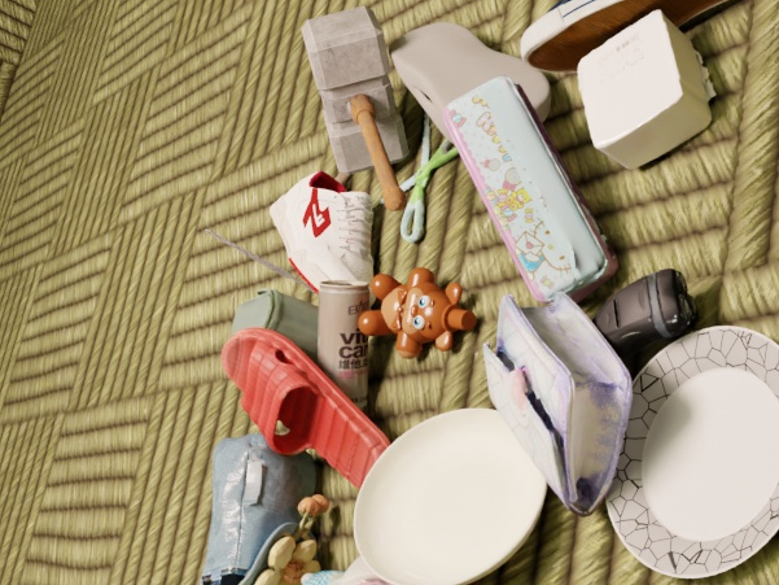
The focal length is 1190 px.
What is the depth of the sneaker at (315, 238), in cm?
136.1
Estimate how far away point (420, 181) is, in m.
1.310
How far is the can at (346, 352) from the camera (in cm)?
125.1
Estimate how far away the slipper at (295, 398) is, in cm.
121.0
